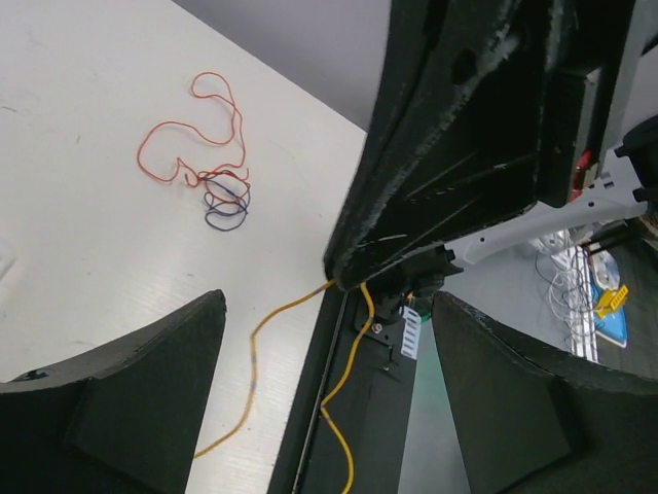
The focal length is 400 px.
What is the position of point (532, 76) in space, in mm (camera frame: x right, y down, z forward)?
(63, -56, 126)

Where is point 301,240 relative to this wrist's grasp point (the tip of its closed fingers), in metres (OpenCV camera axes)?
(-0.039, -0.035, 0.410)

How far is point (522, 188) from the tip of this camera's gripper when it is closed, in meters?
0.086

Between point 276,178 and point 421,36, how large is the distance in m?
0.457

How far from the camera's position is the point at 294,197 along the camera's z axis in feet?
1.898

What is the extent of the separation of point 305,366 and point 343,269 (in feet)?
1.247

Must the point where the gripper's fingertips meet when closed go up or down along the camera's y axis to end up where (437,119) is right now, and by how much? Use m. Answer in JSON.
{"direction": "up", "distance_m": 0.058}

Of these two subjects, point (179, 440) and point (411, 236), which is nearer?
point (179, 440)

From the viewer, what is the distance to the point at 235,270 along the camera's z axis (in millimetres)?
494

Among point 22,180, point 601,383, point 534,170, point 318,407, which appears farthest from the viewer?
point 318,407

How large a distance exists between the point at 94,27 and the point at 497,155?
573 millimetres

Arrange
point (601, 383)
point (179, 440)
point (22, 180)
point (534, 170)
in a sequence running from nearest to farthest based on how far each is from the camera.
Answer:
point (601, 383) → point (179, 440) → point (534, 170) → point (22, 180)

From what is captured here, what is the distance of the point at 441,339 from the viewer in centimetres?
13.7

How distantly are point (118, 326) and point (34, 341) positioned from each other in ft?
0.229

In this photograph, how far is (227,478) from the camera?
1.342ft

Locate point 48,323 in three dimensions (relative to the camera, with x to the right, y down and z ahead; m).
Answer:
(-0.266, 0.066, 0.376)

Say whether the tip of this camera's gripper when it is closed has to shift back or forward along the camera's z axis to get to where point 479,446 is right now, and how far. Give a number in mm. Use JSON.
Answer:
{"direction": "back", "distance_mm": 47}

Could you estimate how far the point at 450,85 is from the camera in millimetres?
121

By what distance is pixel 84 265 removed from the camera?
40.9cm

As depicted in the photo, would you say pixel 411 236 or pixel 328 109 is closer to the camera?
pixel 411 236

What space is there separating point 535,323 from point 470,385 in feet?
2.459

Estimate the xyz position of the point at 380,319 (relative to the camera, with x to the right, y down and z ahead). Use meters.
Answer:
(0.069, 0.092, 0.566)

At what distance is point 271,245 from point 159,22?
35.8cm

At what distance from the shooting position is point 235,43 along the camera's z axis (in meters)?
0.676

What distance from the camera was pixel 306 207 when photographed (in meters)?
0.584

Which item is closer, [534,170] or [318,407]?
[534,170]

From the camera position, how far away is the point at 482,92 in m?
0.131
